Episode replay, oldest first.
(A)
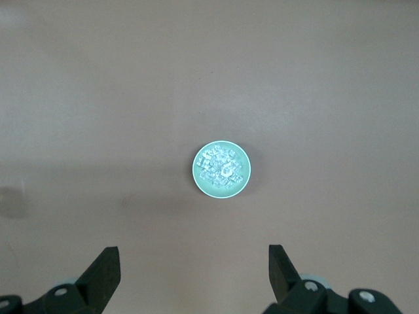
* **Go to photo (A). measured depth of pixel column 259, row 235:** 654 mm
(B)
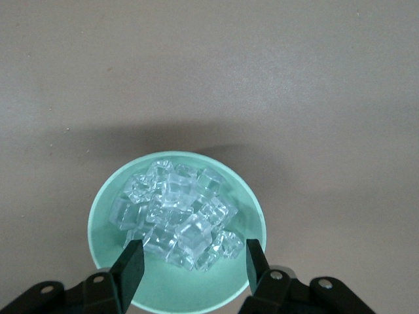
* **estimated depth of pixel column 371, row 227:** 244 mm
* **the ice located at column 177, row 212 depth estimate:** 222 mm
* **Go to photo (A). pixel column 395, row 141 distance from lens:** 624 mm
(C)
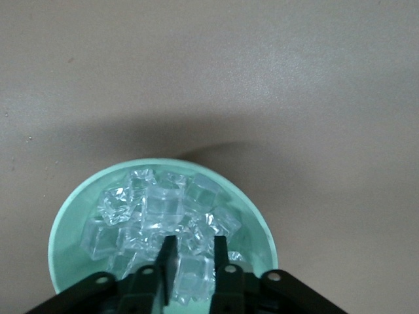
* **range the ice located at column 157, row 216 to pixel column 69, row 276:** 66 mm
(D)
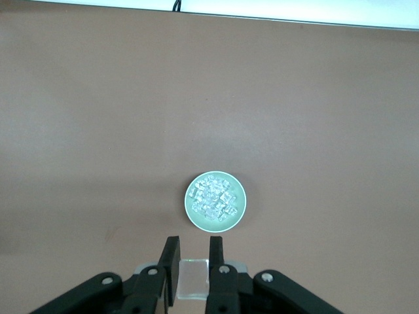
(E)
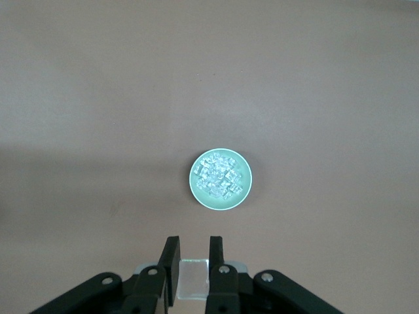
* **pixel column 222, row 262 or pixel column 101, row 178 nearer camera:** pixel column 222, row 262
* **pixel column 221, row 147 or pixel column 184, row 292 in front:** pixel column 184, row 292
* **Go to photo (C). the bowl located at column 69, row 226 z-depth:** 154 mm
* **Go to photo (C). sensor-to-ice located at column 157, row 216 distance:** 175 mm
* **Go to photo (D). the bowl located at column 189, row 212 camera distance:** 564 mm
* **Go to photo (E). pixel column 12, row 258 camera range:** 599 mm
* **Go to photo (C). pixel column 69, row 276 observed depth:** 160 mm
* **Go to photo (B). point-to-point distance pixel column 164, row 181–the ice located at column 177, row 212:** 31 mm
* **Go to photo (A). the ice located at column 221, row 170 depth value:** 619 mm
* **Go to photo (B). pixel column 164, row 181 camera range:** 213 mm
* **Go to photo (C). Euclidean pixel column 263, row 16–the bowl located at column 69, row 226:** 182 mm
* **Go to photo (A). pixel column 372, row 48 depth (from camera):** 604 mm
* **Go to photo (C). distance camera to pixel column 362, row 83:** 171 mm
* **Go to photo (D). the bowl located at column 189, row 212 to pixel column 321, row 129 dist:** 371 mm
